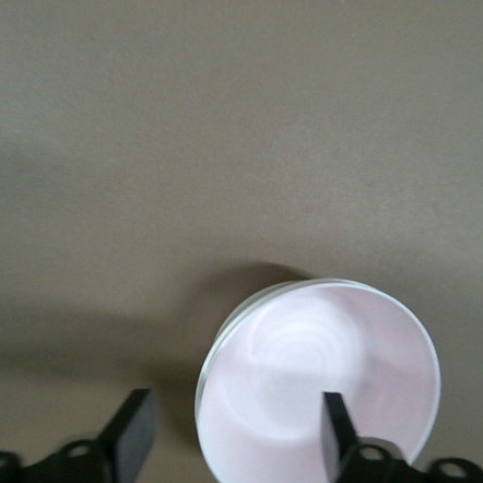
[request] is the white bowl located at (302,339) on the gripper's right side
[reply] Yep.
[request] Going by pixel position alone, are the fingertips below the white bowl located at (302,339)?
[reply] Yep.
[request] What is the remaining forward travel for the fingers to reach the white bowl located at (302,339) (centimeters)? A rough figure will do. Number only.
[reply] 6
